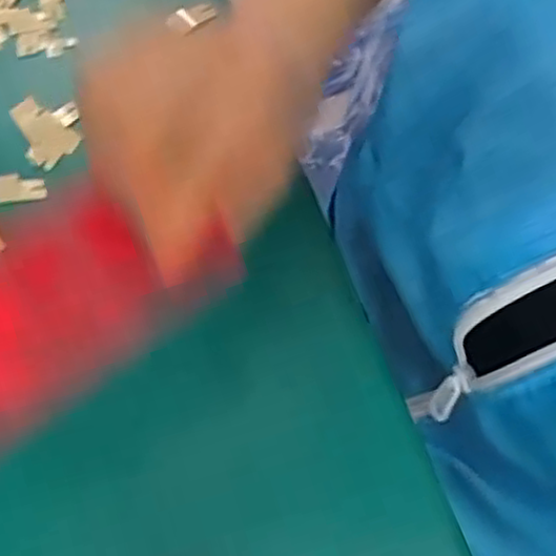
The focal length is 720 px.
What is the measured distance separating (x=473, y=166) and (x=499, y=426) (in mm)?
98

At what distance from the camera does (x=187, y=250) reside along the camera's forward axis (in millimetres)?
233

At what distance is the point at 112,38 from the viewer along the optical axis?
16.02 inches

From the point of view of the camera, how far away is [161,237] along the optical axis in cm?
22.8

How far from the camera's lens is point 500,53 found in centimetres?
25.1

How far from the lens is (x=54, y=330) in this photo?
230 millimetres

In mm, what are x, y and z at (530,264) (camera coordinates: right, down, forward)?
(74, -4, 228)

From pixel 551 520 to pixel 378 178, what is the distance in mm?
151

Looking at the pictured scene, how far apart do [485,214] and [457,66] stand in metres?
0.06

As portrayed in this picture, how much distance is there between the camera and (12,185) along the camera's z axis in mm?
368

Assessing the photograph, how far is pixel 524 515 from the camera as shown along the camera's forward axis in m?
0.30

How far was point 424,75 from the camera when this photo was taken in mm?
287

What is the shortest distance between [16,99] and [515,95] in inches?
10.54

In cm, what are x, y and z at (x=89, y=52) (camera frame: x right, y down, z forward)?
(-10.8, -12.8, 40.4)

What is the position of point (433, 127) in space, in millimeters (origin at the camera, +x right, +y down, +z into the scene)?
(57, -57, 285)

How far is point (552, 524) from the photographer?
284 millimetres
